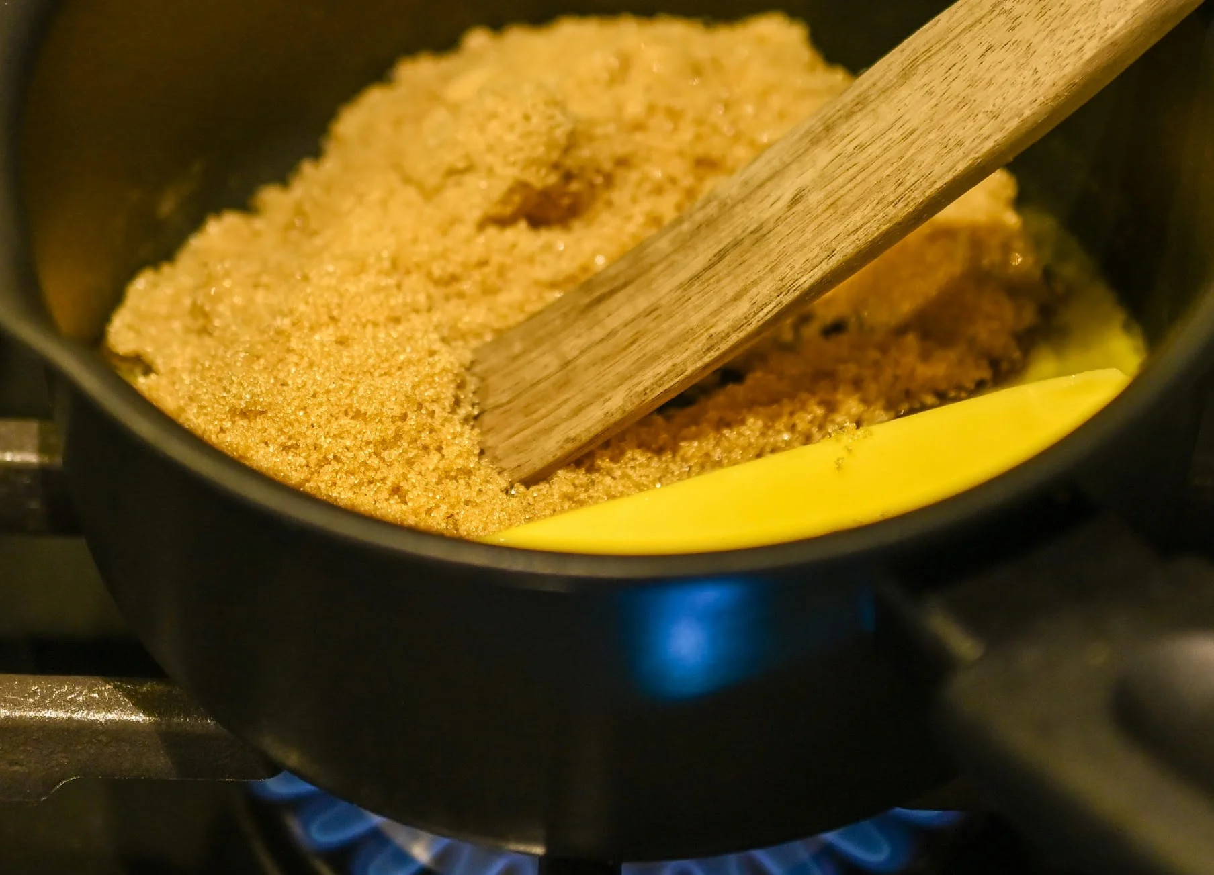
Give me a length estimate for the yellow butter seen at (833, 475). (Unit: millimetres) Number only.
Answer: 84
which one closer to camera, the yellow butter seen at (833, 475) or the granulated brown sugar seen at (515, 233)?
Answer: yellow butter
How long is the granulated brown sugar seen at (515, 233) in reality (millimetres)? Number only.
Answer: 145
